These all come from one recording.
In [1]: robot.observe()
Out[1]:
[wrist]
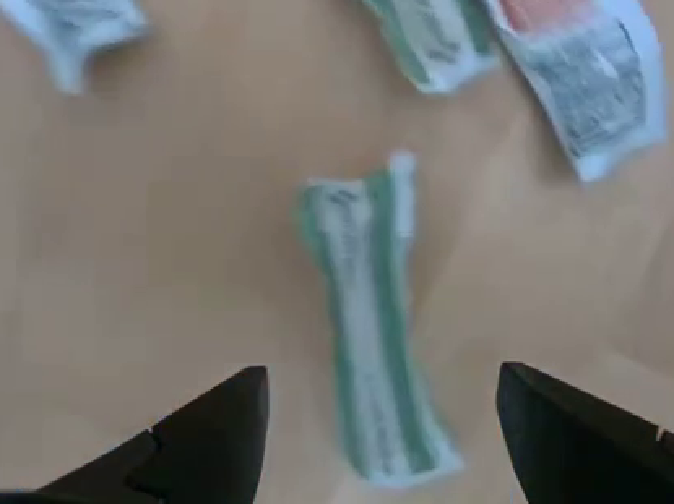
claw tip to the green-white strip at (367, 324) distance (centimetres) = 3.0
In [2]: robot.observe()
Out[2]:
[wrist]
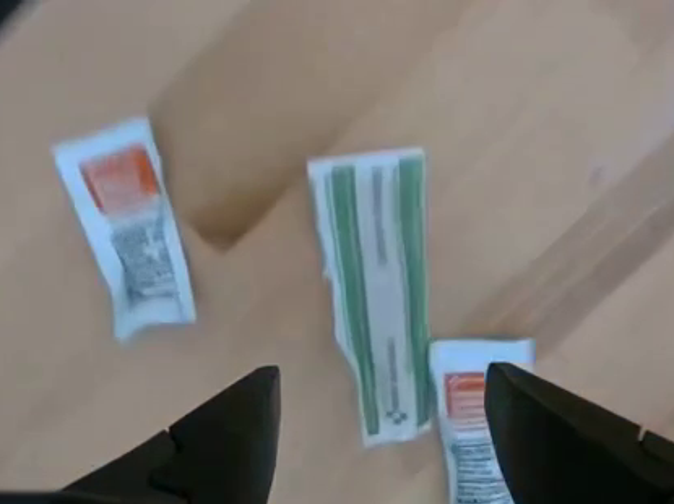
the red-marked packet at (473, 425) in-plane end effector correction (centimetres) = 3.5 right, 4.3 down
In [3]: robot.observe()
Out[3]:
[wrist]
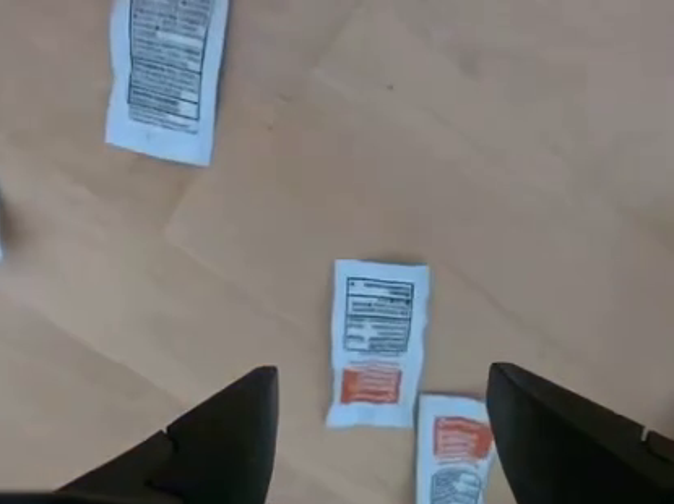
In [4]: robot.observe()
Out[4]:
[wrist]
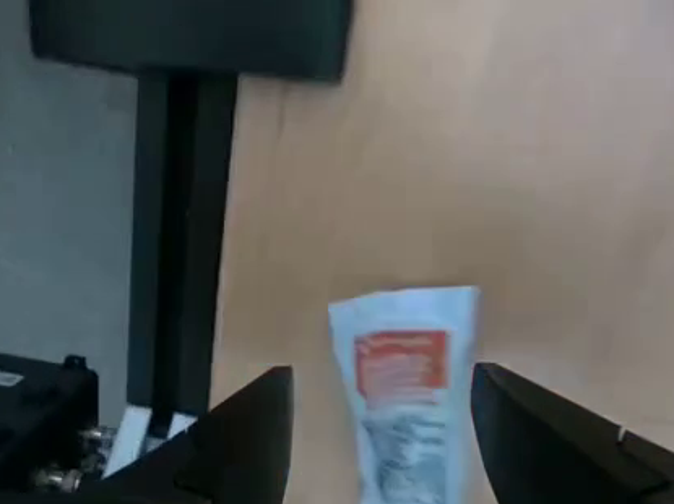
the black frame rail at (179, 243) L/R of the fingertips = left
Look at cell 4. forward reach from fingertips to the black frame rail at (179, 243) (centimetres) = 0.9
